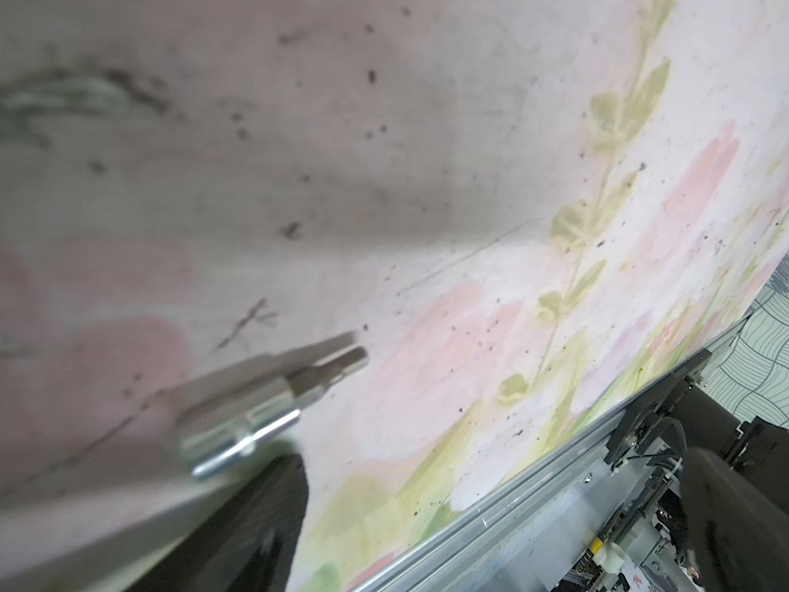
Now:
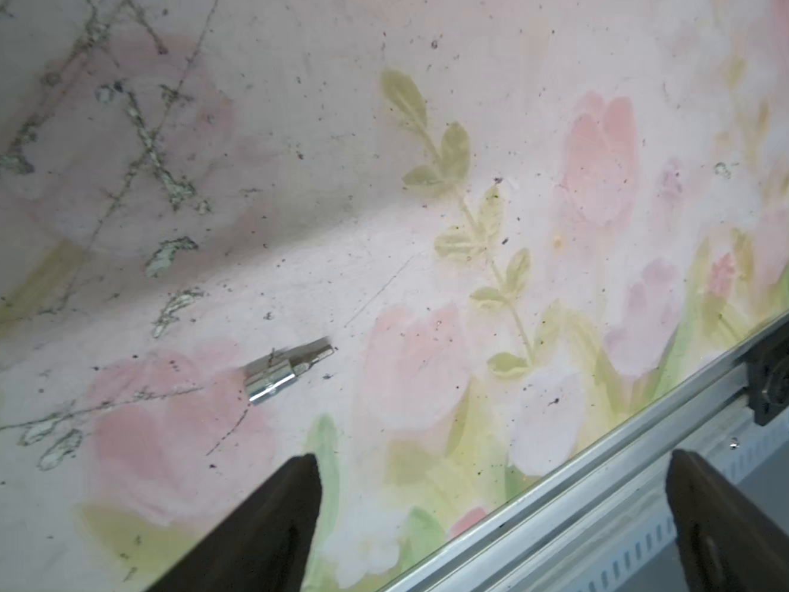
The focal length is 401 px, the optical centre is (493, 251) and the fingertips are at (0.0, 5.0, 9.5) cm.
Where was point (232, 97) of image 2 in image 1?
out of view
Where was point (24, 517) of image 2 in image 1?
out of view
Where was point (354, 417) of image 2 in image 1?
[329, 437]
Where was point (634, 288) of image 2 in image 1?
[625, 331]
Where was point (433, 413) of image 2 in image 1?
[417, 440]
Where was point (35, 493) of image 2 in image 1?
out of view
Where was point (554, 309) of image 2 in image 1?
[578, 336]
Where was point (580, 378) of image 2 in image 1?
[547, 411]
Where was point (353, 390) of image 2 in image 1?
[349, 397]
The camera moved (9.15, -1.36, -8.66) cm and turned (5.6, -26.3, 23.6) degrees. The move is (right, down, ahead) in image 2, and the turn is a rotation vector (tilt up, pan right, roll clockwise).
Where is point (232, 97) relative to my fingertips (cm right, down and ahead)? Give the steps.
Same point in image 1: out of view, so can't triangulate
Depth by eye ≈ 14.1 cm
Right of the camera ≈ -9.2 cm
Down from the camera ≈ -5.1 cm
Offset = (right, down, depth) - fingertips = (-9.2, -5.1, 14.1) - (0.0, 5.0, 9.5) = (-9.2, -10.1, 4.6) cm
Between the fingers? no
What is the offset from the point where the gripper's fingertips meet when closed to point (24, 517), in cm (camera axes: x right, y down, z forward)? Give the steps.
Same point in image 1: out of view, so can't triangulate
Depth by eye ≈ 13.9 cm
Right of the camera ≈ -16.3 cm
Down from the camera ≈ 8.7 cm
Offset = (right, down, depth) - fingertips = (-16.3, 8.7, 13.9) - (0.0, 5.0, 9.5) = (-16.3, 3.7, 4.4) cm
Between the fingers? no
